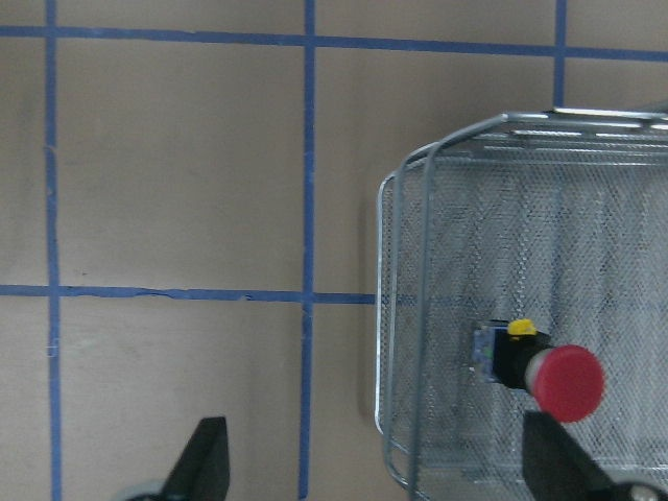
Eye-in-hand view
Please verify whether the lens is less than 110 centimetres from pixel (317,51). -> Yes
Tell me the distance between the camera and pixel (182,373). Don't use digits. -> Forty-seven centimetres
Distance of pixel (102,27) from the lens? Don't use digits. -> Forty-five centimetres
Please verify whether the lens is less than 60 centimetres from pixel (341,219). -> Yes
